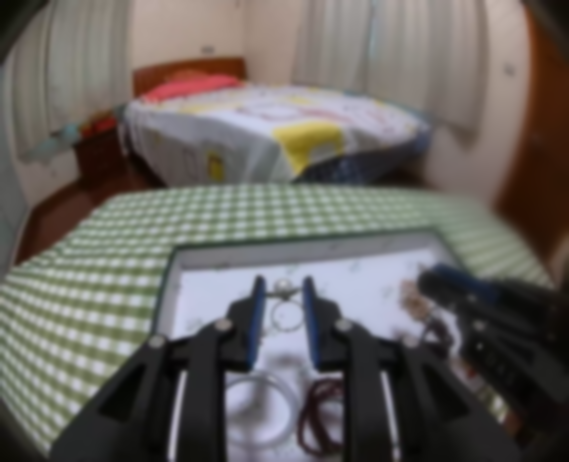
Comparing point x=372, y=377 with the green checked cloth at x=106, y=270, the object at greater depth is the green checked cloth at x=106, y=270.
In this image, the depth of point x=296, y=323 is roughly 7 in.
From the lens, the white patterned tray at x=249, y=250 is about 9 in away.
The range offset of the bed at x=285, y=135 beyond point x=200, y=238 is 5 in.
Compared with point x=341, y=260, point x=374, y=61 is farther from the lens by 38 in.
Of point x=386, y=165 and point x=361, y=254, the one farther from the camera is point x=386, y=165.
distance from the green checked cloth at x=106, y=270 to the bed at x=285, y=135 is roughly 16 in
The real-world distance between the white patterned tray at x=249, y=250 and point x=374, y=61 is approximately 70 in.
